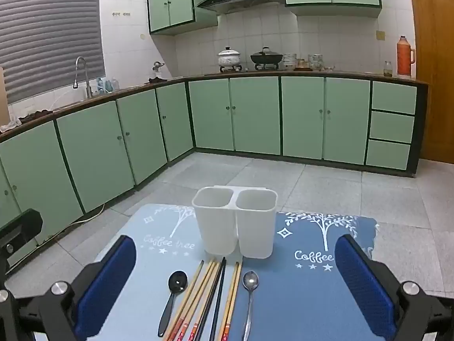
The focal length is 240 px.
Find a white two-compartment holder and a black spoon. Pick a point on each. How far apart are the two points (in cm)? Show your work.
White two-compartment holder: at (229, 214), depth ≈ 41.6 cm
Black spoon: at (176, 282), depth ≈ 39.4 cm
Difference in the image plane ≈ 15.6 cm
Depth difference = 41.6 - 39.4 = 2.2 cm
Distance = √(difference in the image plane² + depth difference²) = √(15.6² + 2.2²) = 15.8 cm
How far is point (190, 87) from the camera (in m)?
2.229
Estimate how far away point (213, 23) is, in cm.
227.2
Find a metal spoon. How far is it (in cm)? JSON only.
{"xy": [251, 280], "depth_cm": 39.7}
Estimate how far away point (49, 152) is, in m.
1.146
